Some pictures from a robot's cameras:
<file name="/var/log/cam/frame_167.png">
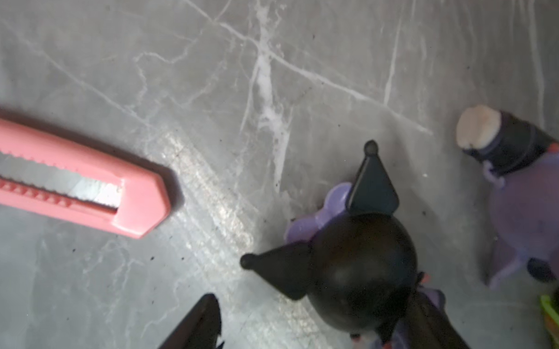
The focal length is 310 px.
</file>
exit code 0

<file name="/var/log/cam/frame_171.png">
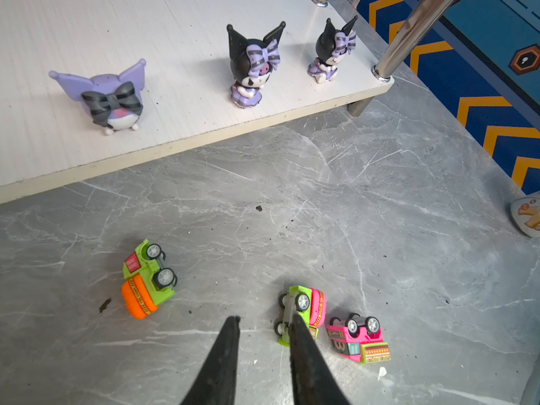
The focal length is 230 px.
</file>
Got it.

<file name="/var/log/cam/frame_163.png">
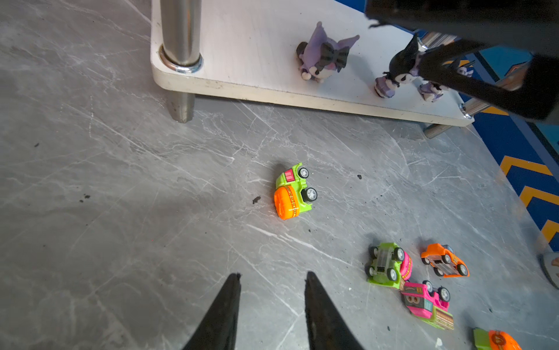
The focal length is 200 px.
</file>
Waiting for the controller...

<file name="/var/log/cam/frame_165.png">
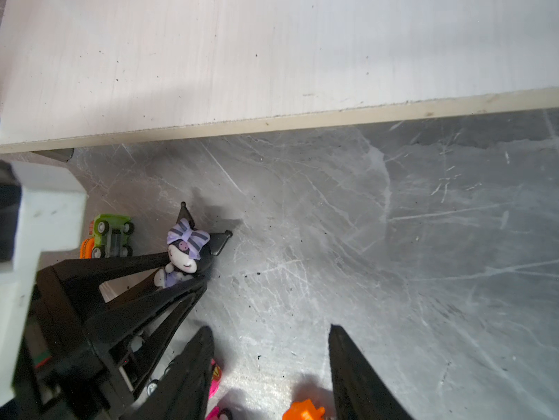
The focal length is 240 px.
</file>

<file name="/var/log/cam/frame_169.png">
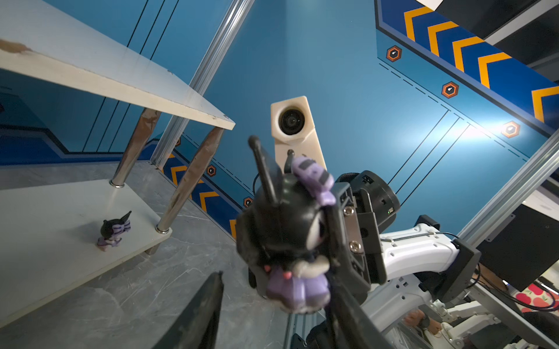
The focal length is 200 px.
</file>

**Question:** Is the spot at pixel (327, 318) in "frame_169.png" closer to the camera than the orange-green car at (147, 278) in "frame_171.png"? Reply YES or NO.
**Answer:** YES

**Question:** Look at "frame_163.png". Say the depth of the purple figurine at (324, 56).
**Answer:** 0.169 m

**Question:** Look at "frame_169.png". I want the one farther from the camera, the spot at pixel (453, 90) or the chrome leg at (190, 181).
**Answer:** The spot at pixel (453, 90)

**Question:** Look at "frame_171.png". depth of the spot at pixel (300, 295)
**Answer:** 0.198 m

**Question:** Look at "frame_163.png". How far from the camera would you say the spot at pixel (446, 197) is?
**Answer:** 0.353 m

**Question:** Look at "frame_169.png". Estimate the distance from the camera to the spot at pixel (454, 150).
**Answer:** 0.605 m

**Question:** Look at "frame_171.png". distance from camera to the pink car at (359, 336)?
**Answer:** 0.205 m

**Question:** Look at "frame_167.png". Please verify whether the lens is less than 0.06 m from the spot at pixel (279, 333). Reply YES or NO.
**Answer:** NO

